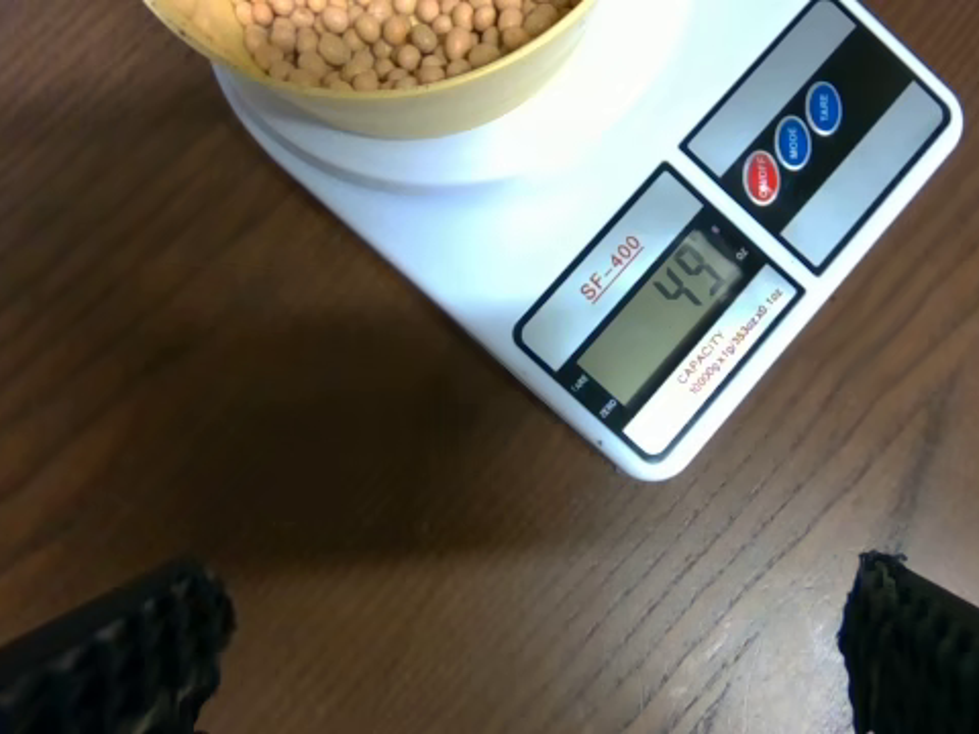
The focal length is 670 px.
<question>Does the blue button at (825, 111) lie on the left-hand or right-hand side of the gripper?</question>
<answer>right</answer>
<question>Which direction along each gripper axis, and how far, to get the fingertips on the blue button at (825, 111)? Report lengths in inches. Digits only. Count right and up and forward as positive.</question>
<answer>[3, 2, 5]</answer>
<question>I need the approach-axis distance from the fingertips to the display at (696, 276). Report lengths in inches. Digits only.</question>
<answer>4</answer>
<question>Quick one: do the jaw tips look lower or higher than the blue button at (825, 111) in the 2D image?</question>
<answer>lower</answer>
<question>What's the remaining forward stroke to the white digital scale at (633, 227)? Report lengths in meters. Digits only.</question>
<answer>0.11</answer>
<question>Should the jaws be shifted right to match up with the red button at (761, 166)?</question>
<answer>yes</answer>
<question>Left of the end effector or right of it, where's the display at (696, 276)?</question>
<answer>right</answer>
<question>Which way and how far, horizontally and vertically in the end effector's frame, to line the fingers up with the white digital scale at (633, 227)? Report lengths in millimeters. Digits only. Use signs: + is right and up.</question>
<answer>[26, 26]</answer>
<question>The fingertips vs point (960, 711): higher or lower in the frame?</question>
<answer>higher</answer>
